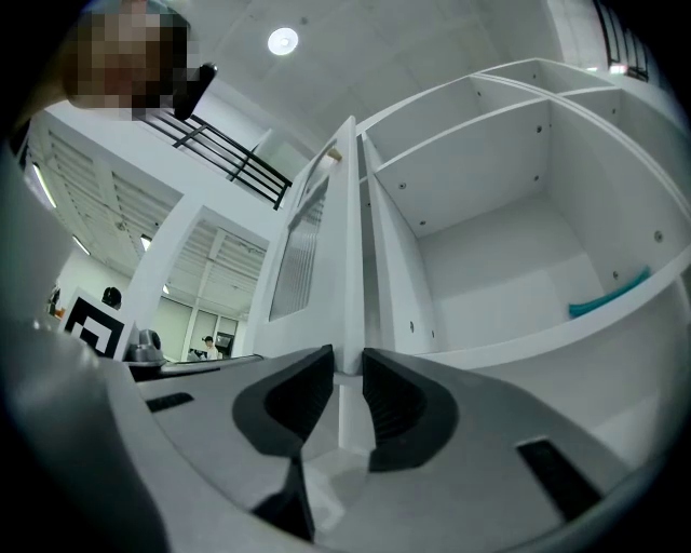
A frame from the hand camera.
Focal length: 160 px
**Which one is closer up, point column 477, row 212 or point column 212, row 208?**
point column 477, row 212

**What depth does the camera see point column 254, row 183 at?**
2.06 m

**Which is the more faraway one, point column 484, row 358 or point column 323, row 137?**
point column 323, row 137

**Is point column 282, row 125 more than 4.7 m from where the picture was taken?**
no

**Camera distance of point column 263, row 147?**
3.14 m

